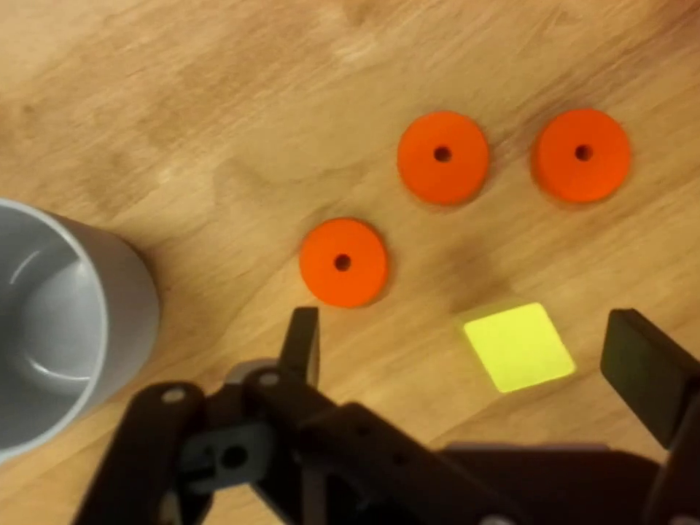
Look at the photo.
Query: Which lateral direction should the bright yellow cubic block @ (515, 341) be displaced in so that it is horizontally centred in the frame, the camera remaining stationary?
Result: left
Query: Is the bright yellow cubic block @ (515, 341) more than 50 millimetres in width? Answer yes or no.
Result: no
